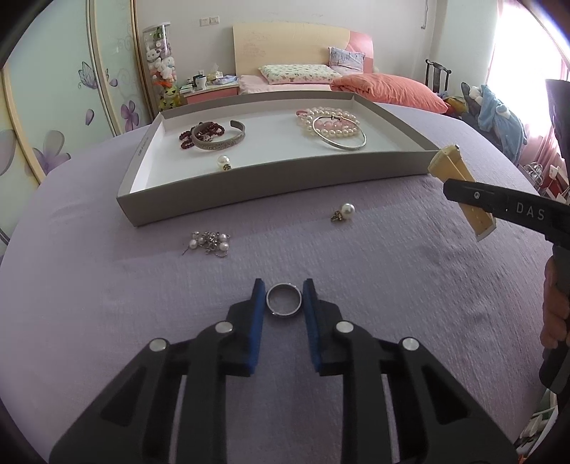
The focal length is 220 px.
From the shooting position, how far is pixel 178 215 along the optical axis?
0.164 metres

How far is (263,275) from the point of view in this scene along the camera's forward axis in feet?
0.444

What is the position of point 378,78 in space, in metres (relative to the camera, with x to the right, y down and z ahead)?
(0.586, -0.962, 1.018)

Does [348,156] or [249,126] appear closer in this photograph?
[348,156]

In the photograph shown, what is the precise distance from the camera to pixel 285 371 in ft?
0.323

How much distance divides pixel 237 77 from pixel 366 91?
1231mm

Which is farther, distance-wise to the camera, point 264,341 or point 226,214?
point 226,214

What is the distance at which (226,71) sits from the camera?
5.236 feet

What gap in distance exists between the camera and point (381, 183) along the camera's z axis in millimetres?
197

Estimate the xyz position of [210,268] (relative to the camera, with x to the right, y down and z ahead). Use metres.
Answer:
(-0.049, 0.023, 0.137)

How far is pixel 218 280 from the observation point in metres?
0.132

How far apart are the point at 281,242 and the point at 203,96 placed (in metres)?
1.857

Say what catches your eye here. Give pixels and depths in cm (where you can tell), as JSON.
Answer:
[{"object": "textured lilac bedspread", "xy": [356, 271], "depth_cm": 13.7}, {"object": "ring", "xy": [284, 300]}, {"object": "pearl strands", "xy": [330, 123]}, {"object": "dark red bead bracelet", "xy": [210, 129]}, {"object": "single pearl", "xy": [345, 211], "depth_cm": 16.0}, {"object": "shallow cardboard tray", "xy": [271, 186], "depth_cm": 16.8}]

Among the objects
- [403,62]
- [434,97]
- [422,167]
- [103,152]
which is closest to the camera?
[422,167]

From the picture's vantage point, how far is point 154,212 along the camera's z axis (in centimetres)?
15.2

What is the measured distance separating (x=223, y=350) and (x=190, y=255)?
0.091 meters

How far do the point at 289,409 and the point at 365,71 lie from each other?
2.661 metres

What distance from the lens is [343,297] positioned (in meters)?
0.126
